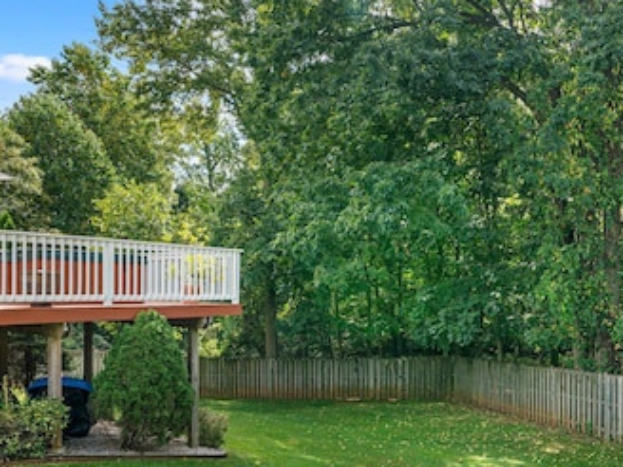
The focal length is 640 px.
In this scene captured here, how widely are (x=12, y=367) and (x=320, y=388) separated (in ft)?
24.2

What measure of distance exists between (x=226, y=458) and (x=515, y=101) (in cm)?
970

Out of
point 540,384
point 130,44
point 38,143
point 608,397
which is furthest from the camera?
point 38,143

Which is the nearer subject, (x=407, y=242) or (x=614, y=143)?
(x=614, y=143)

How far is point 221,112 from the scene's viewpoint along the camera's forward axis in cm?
2497

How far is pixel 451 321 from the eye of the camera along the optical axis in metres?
14.1

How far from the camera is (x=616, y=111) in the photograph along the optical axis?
37.1 ft

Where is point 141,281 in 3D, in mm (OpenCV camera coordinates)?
(-2373, 715, 9541)

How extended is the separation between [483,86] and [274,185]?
6.43 meters

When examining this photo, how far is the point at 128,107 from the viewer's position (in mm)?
25221

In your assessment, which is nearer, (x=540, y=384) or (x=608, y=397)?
(x=608, y=397)

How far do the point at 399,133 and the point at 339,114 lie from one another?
78.5 inches

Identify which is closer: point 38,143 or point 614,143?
point 614,143

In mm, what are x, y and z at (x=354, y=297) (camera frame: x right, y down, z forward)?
(1249, 1817, 18200)

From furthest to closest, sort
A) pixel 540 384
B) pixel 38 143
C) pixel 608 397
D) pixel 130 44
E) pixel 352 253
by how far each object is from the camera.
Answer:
pixel 38 143, pixel 130 44, pixel 352 253, pixel 540 384, pixel 608 397

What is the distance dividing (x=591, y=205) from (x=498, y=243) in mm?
3478

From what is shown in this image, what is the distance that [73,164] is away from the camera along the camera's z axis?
26909 mm

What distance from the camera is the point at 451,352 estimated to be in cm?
1707

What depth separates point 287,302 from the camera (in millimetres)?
19392

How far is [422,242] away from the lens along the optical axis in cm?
1369

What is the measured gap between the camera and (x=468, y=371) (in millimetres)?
15549

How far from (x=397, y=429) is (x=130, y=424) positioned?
533 centimetres

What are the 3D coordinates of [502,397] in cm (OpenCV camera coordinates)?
(427, 366, 1374)
